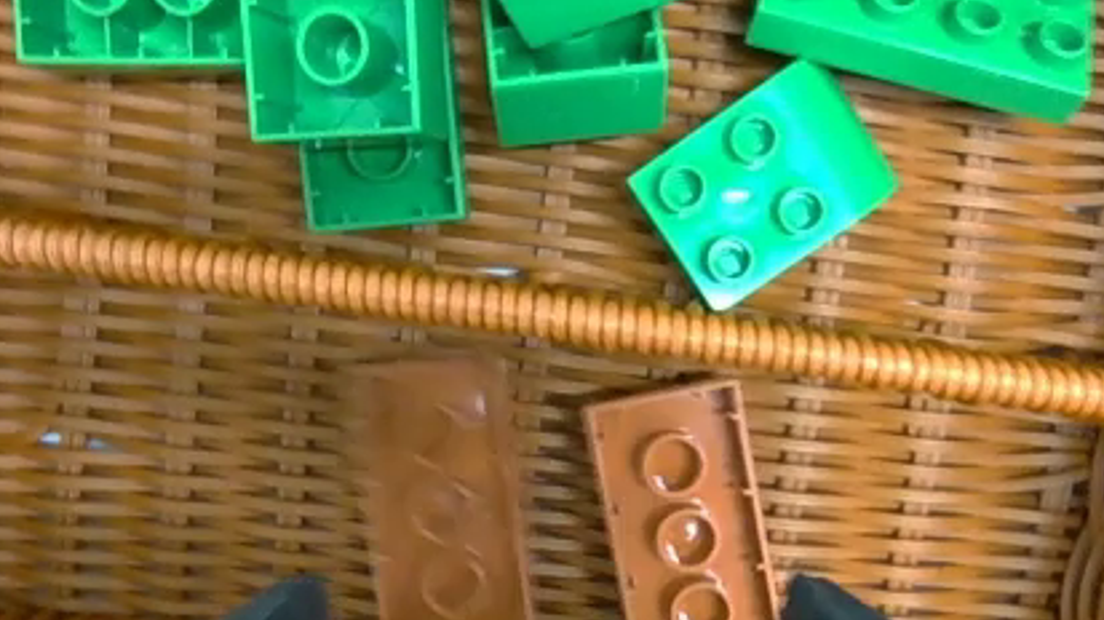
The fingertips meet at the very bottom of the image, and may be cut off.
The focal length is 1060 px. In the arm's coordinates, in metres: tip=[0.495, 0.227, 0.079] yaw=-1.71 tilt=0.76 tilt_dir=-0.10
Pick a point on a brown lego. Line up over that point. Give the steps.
Brown lego: at (672, 452)
Spot straight below the gripper: (567, 504)
Gap right in the image: about 0.022 m
Gap up in the image: about 0.013 m
Image right, in the arm's axes = (cos(yaw), sin(yaw)) = (cos(-1.71), sin(-1.71)) = (-0.139, -0.990)
Image up, in the arm's axes = (-sin(yaw), cos(yaw)) = (0.990, -0.139)
Move = gap right * image right + gap up * image up = 0.022 * (-0.139, -0.990) + 0.013 * (0.990, -0.139) = (0.010, -0.024) m
Goal = tip + move = (0.495, 0.227) + (0.010, -0.024) = (0.505, 0.203) m
Length of the move = sqrt(0.010^2 + (-0.024)^2) = 0.026 m
Lined up before moving (within 0.02 m)? 0.026 >= 0.02, so no
